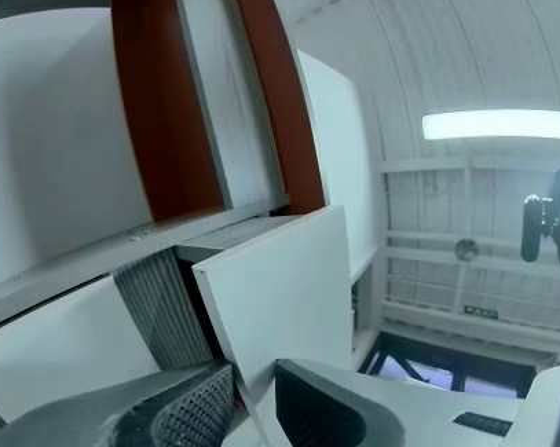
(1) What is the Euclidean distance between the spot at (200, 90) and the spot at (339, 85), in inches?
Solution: 59 in
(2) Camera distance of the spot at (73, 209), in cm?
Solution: 24 cm
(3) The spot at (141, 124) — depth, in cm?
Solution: 32 cm
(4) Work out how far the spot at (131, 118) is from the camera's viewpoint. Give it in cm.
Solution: 31 cm
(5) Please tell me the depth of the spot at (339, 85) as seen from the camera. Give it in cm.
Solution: 131 cm
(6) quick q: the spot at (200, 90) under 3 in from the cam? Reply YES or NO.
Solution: NO
